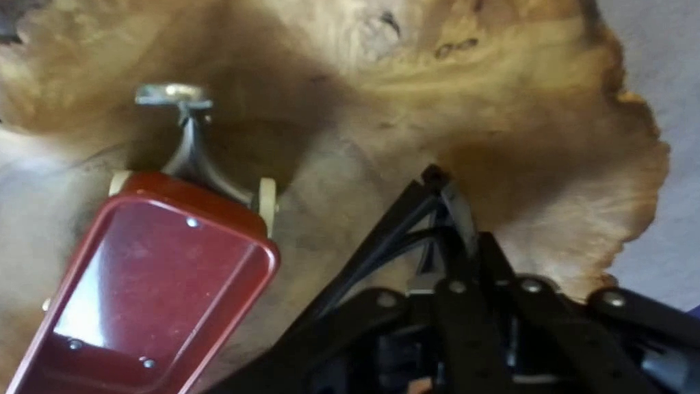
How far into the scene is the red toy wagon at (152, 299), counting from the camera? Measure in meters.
approx. 0.159 meters
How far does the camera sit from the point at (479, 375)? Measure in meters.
approx. 0.086 meters
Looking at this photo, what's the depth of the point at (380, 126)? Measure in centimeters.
approx. 15.6 centimeters
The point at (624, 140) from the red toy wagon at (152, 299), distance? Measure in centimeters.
approx. 14.8 centimeters
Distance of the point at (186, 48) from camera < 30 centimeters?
yes
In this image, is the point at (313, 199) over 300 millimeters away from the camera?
no
